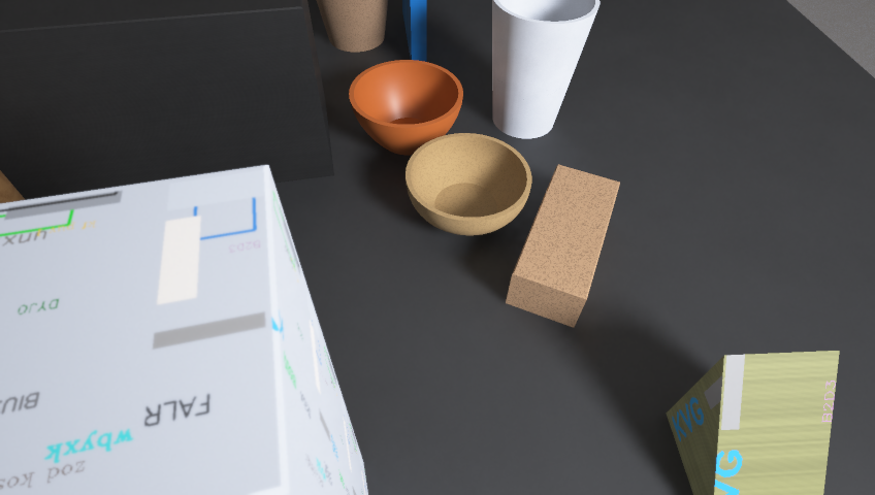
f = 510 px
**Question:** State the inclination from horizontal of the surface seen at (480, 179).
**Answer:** 36 degrees

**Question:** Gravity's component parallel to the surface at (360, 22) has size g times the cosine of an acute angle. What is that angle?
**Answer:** 9 degrees

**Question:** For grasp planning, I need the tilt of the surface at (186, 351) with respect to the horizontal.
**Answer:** 0 degrees

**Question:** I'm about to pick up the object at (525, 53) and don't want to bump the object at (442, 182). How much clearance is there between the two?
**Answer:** 4 cm

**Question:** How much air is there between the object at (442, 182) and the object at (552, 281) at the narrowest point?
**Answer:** 1 cm

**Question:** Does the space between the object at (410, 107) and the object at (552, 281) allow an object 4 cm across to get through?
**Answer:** Yes

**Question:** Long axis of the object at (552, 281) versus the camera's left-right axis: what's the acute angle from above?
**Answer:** 67 degrees

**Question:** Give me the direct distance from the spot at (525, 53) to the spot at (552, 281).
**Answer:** 16 cm

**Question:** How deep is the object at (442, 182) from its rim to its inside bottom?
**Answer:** 3 cm

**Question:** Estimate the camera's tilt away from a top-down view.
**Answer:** 38 degrees

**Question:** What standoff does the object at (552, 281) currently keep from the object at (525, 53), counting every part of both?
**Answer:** 6 cm

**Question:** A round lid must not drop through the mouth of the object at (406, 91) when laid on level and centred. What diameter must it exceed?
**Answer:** 8 cm

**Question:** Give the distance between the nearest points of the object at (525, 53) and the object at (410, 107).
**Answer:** 3 cm

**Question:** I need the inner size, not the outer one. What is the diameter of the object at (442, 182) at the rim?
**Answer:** 8 cm

